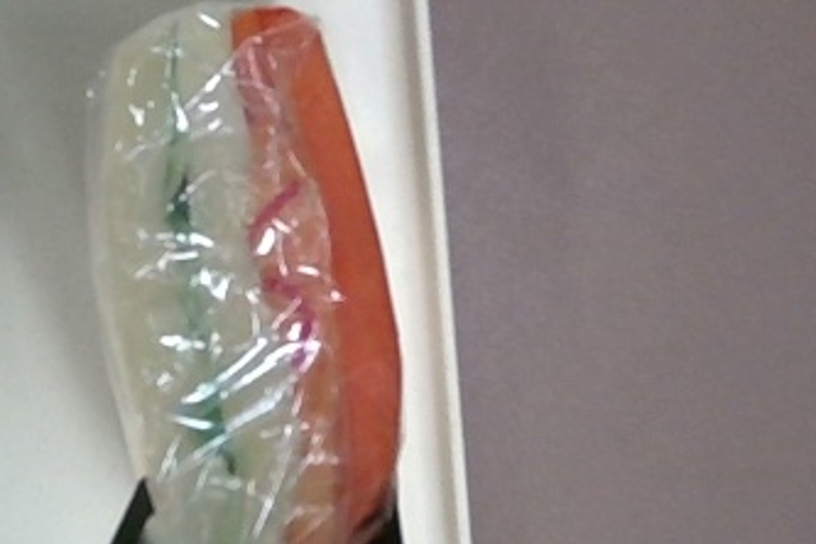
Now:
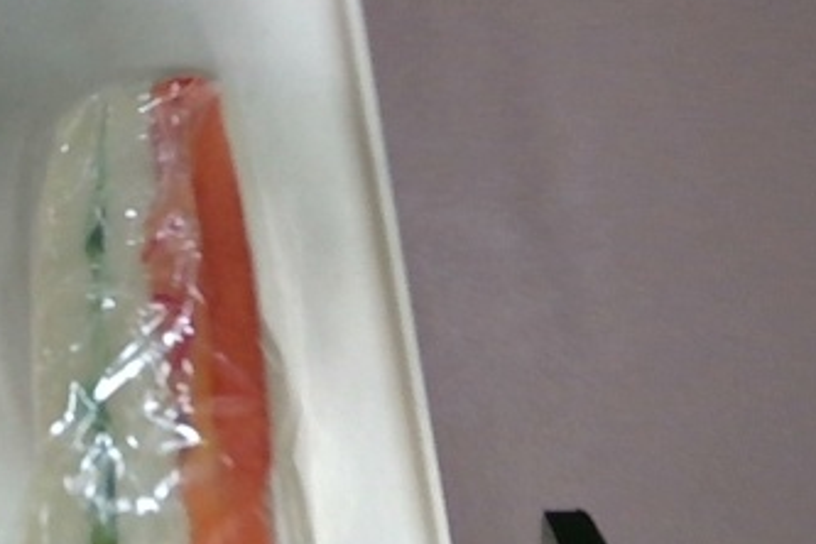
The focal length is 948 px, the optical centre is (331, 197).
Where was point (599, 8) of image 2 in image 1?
out of view
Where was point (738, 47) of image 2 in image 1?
[805, 23]
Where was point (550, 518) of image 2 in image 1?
on the gripper
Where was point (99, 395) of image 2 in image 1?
moved
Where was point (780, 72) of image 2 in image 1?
out of view
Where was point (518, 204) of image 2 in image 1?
[565, 169]
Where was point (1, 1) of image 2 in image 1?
out of view
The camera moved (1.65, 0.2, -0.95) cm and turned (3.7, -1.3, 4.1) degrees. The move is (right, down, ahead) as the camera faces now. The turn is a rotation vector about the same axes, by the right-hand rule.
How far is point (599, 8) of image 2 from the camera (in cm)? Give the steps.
Match in image 1: out of view, so can't triangulate
Estimated depth: about 25.4 cm
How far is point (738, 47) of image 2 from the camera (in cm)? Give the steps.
Match in image 1: (805, 23)
Lens distortion: small
Corrected for the turn = (805, 23) rotated by (-3.7, 1.3, -4.1) degrees = (815, 50)
Parallax in x = 815 - 738 = 77 px
Pixels from centre = 815 - 331 = 484 px
Depth = (focal length * move right - pixels from centre * move ahead) / parallax = (948 * 1.65 - 484 * (-0.95)) / 77 = (1564.2 - (-459.8)) / 77 = 2024 / 77 = 26.3 cm
